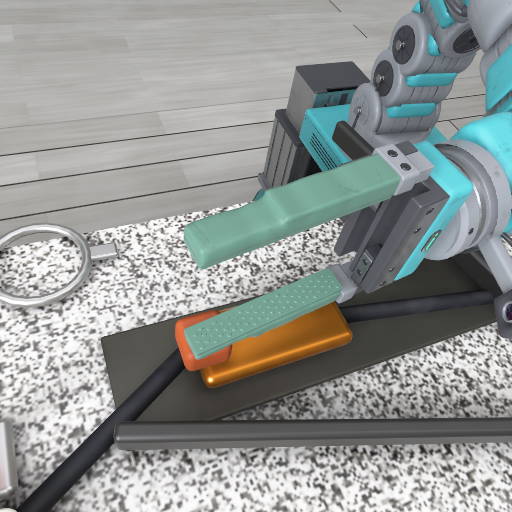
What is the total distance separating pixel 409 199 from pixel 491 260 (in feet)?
0.22

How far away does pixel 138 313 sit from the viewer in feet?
1.09

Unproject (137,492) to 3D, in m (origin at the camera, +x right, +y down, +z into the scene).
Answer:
(-0.068, 0.136, 0.263)

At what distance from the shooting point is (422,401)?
0.32 metres

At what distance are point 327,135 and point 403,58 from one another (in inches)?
9.29

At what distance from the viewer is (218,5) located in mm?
2334

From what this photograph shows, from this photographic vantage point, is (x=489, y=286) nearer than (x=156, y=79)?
Yes

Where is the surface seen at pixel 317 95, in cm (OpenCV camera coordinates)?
(13.6, -35.5, 101.1)

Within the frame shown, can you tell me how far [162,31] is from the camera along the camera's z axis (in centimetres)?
209.2

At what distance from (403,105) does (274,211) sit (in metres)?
0.73

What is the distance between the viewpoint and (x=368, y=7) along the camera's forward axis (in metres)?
2.59

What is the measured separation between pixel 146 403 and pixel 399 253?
178mm

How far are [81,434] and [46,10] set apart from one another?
2.31 metres

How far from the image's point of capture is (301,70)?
1.05 metres

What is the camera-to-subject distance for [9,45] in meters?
1.85

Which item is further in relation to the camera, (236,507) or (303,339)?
(303,339)

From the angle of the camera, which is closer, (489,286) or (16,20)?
(489,286)

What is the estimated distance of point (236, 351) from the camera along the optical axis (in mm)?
297

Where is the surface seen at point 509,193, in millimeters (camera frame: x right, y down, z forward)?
(140, -35, 253)

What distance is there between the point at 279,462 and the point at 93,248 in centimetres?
20.7

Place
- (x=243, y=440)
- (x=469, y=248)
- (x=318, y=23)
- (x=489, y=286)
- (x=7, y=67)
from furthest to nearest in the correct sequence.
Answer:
(x=318, y=23) → (x=7, y=67) → (x=489, y=286) → (x=469, y=248) → (x=243, y=440)

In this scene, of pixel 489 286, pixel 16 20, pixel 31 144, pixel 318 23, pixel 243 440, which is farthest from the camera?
pixel 318 23

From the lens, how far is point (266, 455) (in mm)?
286
